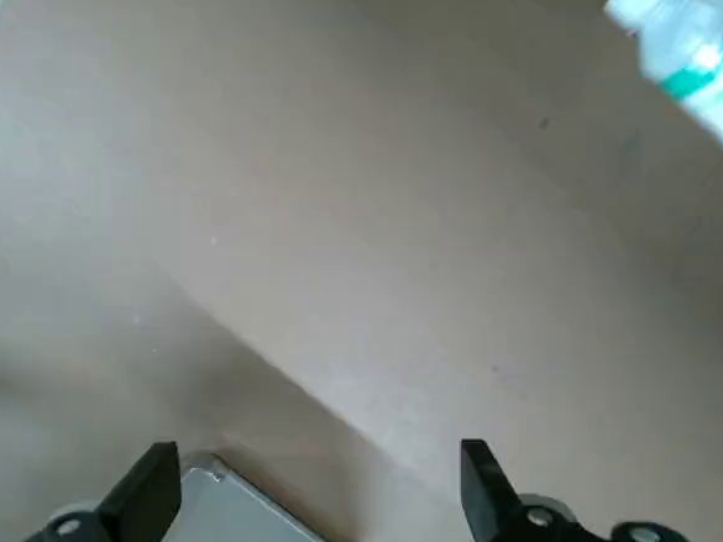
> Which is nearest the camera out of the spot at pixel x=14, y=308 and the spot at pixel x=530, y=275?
spot at pixel x=530, y=275
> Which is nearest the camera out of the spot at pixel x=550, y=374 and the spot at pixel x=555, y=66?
spot at pixel x=555, y=66
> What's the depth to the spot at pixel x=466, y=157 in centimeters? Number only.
28.4
